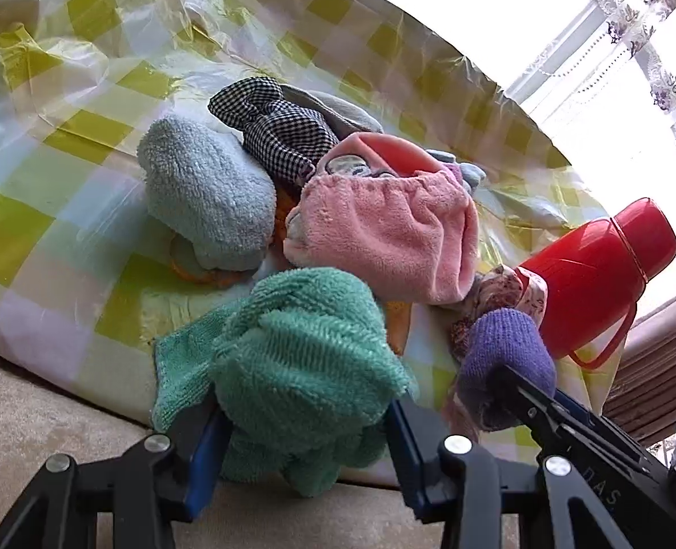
How far away from the viewer does the green towel near (304, 355) sit (meters)?
I'd estimate 0.082m.
Say the depth of point (572, 223). (Unit: meters)
Around 0.520m.
Find the distance between point (211, 298) and the camera. (Unit: meters)
Depth: 0.193m.
Please tell me the depth of point (495, 370) as seen from the camera. (Unit: meters)
0.182m, roughly.
Quick sanity check: point (600, 253) more than 0.14m out from the camera?
Yes
which is deeper point (228, 463) or point (43, 112)
It would be point (43, 112).
Give me the range from the camera to point (340, 278). (Unit: meters)
It's 0.097m away.
what's the real distance the green towel near (304, 355) to point (600, 253)
(Unit: meters)
roughly 0.380m
